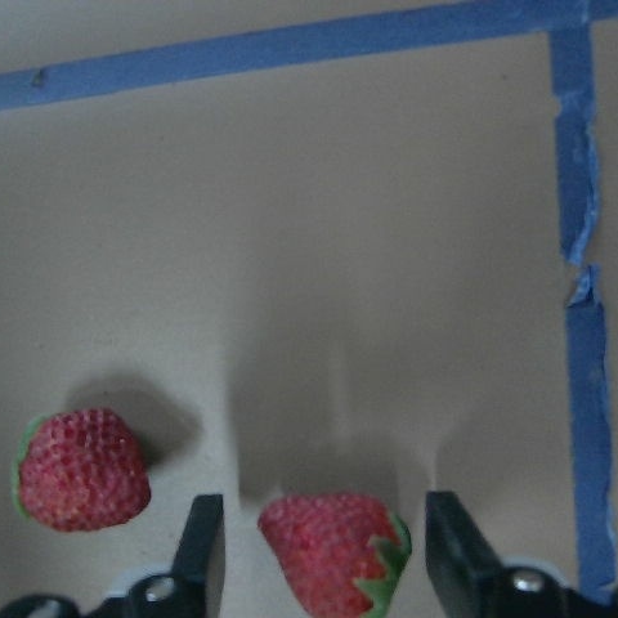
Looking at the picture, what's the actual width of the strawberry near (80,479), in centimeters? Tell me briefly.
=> Measured across, the strawberry near (80,479) comes to 3.2 centimeters.
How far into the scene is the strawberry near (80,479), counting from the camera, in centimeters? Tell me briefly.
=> Along the camera's viewing axis, the strawberry near (80,479) is 14.8 centimeters out.
